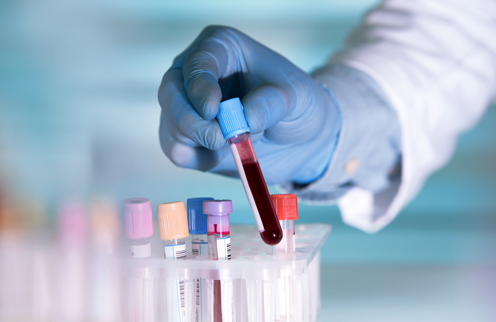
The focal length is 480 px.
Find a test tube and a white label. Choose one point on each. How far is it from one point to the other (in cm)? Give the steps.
Test tube: pixel (249, 169), depth ~ 24.2 cm
White label: pixel (247, 187), depth ~ 24.0 cm
Difference across the image ~ 0.9 cm
Depth difference = 24.2 - 24.0 = 0.2 cm
Straight-line distance = sqrt(difference across the image**2 + depth difference**2) = sqrt(0.9**2 + 0.2**2) = 0.9 cm
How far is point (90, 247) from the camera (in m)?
0.277
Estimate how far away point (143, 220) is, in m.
0.262
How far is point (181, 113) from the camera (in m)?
0.254
